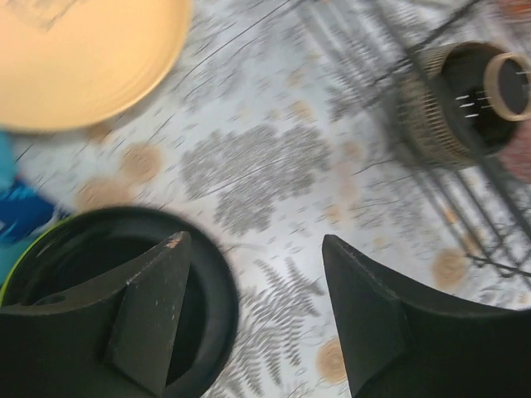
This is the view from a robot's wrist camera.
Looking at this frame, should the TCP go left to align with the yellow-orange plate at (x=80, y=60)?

Yes

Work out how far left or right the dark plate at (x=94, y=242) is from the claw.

10.8cm left

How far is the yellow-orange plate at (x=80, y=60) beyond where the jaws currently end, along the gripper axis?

14.5cm

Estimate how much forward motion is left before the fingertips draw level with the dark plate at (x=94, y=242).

3.5cm

